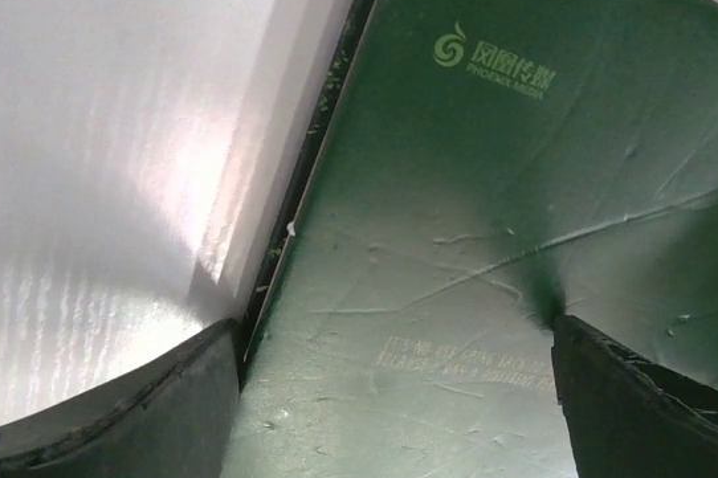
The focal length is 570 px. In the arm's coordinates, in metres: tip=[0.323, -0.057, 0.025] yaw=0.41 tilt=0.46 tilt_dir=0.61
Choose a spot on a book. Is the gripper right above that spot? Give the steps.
Book: at (602, 162)
Where the gripper would land: (398, 325)
Gap right in the image ≈ 0.044 m
Gap up in the image ≈ 0.046 m
Image right, in the arm's axes = (cos(yaw), sin(yaw)) = (cos(0.41), sin(0.41)) = (0.917, 0.399)
Image up, in the arm's axes = (-sin(yaw), cos(yaw)) = (-0.399, 0.917)
Move = gap right · image right + gap up · image up = 0.044 · (0.917, 0.399) + 0.046 · (-0.399, 0.917) = (0.022, 0.060) m
Target = tip + move = (0.323, -0.057) + (0.022, 0.060) = (0.345, 0.003) m
Distance to move = √(0.022² + 0.060²) = 0.064 m
Lined up (within 0.02 m)? 0.064 ≥ 0.02, so no
